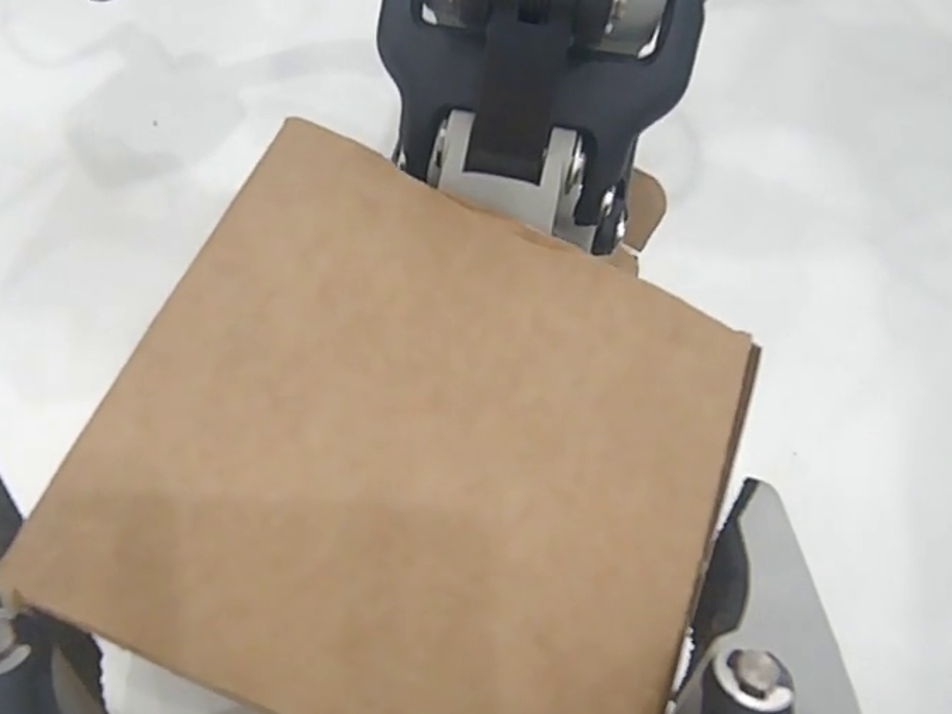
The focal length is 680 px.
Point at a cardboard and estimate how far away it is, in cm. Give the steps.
Pixel: (402, 473)
Opposite edges: (135, 351), (691, 601)
Size in pixels = sqrt((691 - 135)**2 + (601 - 351)**2) = 610 px
Physical size ~ 8.6 cm
Distance = focal length * physical size / size in pixels = 680 * 8.6 / 610 = 9.6 cm
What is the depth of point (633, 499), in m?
0.098
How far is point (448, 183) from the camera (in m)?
0.105
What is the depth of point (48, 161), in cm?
18.9
